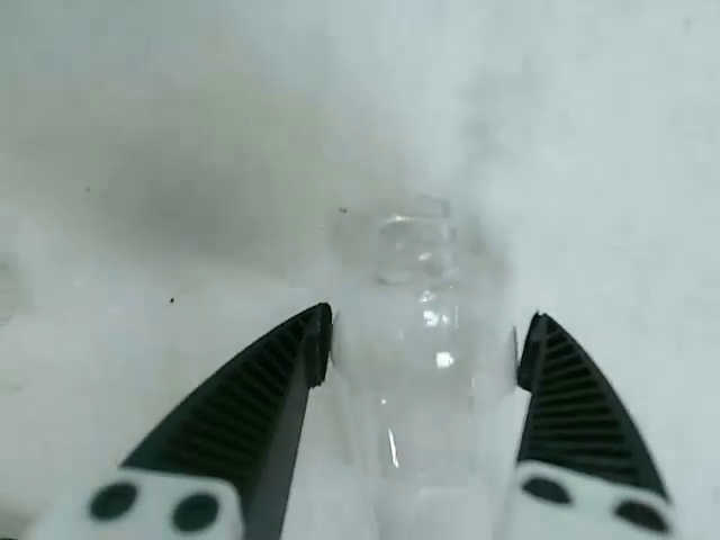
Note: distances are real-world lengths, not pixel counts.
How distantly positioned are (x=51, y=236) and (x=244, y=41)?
0.260 ft

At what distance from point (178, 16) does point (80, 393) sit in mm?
125

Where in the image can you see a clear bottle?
(415, 264)

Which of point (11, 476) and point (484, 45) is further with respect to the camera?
point (11, 476)

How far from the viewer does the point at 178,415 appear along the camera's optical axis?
3.74 inches

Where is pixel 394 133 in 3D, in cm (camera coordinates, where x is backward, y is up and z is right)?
(-12.4, 3.4, 0.6)

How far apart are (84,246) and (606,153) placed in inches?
5.53

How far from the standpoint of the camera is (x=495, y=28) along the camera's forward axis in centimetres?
11.3

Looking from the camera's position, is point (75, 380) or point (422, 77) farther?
point (75, 380)

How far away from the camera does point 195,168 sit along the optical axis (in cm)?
13.1

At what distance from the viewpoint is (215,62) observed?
119mm

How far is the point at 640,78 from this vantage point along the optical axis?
0.375ft

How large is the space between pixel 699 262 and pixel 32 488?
0.240 meters

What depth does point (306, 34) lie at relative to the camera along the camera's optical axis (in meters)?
0.115

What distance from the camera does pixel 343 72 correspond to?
0.389 feet

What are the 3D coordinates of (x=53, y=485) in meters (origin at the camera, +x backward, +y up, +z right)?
(-0.192, -0.082, -0.120)

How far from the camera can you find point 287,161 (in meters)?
0.129
